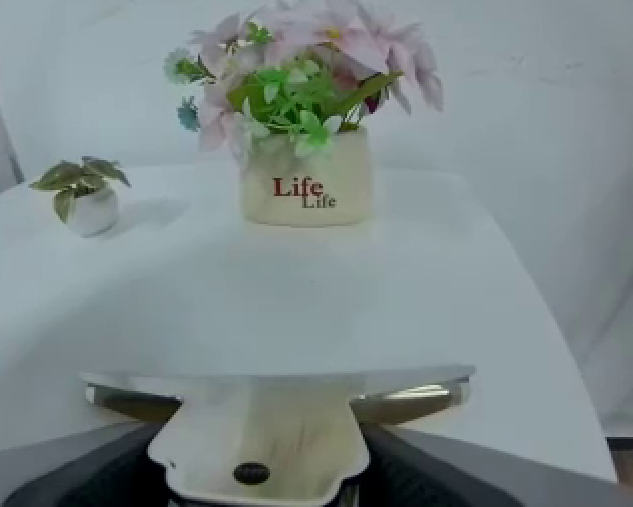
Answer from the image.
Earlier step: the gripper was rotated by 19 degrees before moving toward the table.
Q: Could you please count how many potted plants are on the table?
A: There are two potted plants on the table.
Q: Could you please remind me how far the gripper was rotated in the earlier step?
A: The gripper was rotated by 19 degrees.
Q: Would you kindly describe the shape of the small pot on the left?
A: The small pot on the left is rounded, like a little bowl or cup.
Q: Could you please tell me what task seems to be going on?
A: Possibly approaching the potted plants.
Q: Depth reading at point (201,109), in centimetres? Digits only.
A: 20.0
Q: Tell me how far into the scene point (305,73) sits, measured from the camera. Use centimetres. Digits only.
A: 16.6
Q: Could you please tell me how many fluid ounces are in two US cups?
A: There are 16 US fluid ounces in two US cups.
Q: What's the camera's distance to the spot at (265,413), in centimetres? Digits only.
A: 9.7
